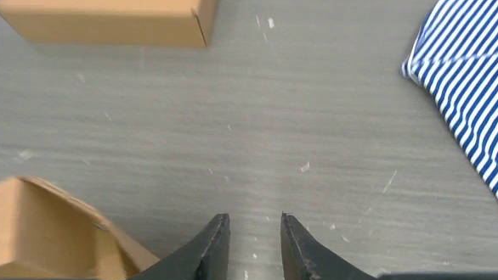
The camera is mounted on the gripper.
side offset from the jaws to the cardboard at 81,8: 21 centimeters left
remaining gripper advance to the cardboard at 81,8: 33 centimeters
